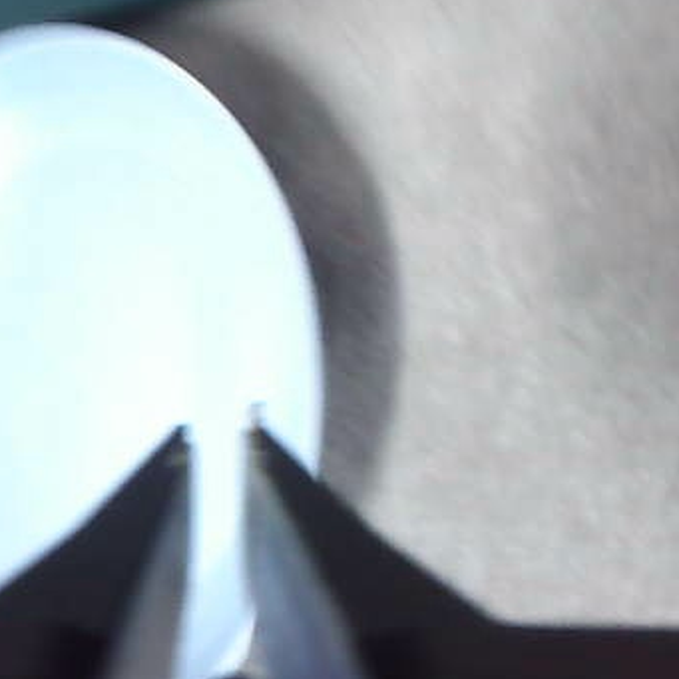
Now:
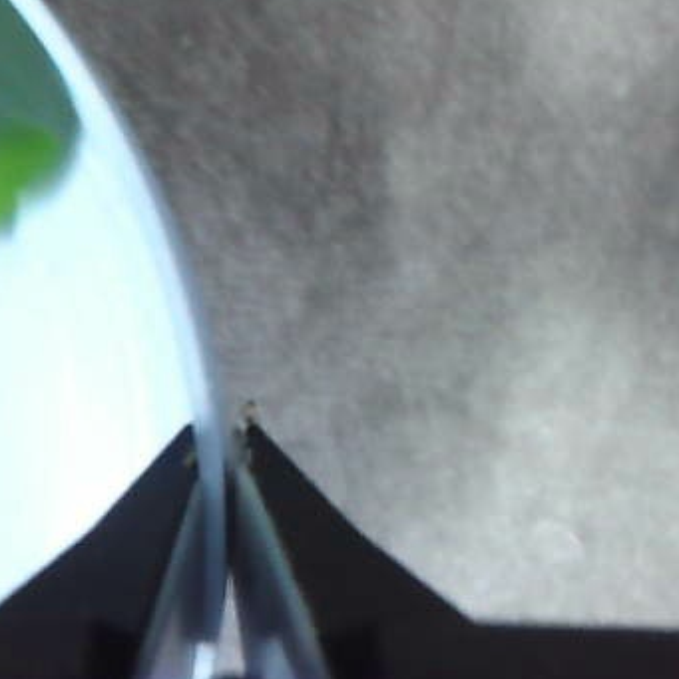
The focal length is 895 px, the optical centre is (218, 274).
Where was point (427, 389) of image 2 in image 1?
hidden
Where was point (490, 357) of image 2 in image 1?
hidden
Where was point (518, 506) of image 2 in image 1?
out of view
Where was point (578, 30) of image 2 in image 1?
[422, 298]
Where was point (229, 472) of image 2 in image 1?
on the gripper
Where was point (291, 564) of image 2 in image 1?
on the gripper
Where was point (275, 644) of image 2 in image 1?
on the gripper
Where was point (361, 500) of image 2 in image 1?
out of view
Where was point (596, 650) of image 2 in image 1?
on the gripper
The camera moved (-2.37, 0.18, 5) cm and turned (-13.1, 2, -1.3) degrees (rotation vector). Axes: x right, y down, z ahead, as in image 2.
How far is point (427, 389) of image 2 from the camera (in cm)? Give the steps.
Match in image 1: hidden, so can't triangulate
Depth by eye: about 18.7 cm
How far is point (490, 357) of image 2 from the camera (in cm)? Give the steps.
Match in image 1: hidden, so can't triangulate
Depth by eye: about 18.0 cm
